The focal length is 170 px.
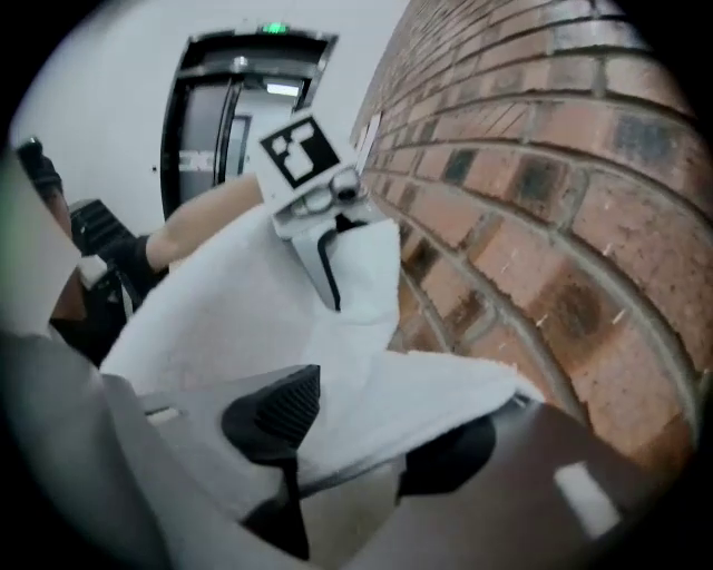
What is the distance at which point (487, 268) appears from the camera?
0.116 metres

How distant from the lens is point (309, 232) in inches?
6.05

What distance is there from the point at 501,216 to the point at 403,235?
5.94 inches

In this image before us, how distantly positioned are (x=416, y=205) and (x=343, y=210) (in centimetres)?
12.5

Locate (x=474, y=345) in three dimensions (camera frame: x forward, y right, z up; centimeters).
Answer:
(11.5, 9.4, -5.1)

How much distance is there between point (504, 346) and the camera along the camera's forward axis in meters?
0.092

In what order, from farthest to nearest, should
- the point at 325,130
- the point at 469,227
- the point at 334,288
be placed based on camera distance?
the point at 334,288 > the point at 469,227 > the point at 325,130

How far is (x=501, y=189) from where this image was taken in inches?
4.12

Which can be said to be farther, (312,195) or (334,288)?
(334,288)

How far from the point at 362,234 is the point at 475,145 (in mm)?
161

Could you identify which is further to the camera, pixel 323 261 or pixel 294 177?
pixel 323 261

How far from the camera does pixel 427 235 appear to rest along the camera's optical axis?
195 millimetres

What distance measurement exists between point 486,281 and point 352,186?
5.32 inches

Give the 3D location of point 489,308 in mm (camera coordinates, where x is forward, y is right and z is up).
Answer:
(110, 102, -20)

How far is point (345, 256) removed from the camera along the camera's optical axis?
0.180 metres

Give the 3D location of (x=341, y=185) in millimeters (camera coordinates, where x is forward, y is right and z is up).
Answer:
(128, -14, 81)

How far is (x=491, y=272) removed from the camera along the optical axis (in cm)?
11.2

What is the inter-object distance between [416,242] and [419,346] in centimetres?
13.3

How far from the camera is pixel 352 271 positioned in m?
0.183

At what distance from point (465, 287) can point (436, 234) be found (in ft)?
0.248

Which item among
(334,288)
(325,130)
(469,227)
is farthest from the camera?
(334,288)

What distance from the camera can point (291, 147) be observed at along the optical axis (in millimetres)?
107

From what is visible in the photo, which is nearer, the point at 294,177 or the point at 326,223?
the point at 294,177
